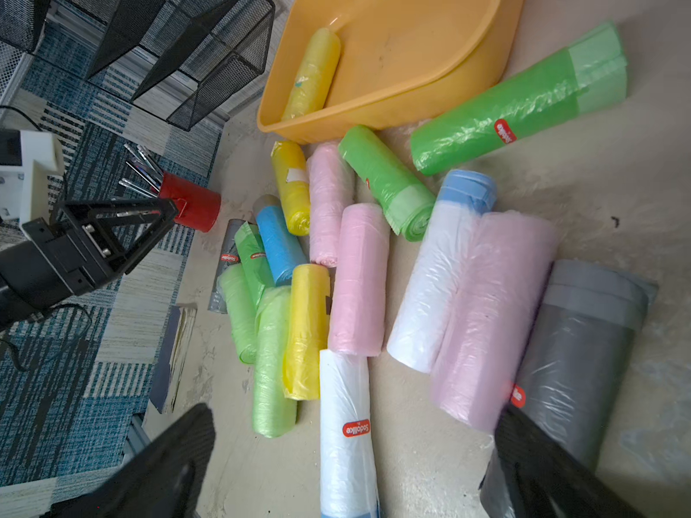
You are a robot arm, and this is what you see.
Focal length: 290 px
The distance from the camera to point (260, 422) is 31 centimetres.
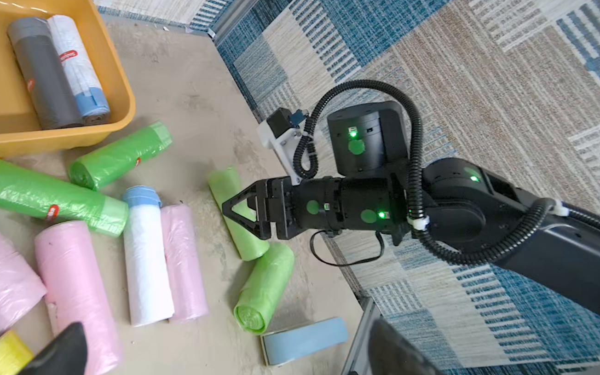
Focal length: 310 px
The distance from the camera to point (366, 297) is 79 centimetres.
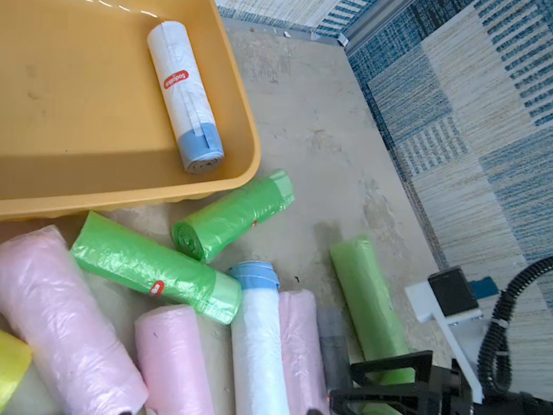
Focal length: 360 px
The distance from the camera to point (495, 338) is 29 centimetres.
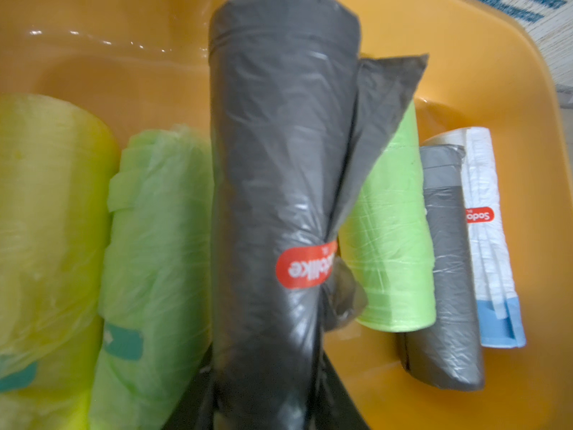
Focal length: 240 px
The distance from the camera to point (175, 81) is 13 centimetres.
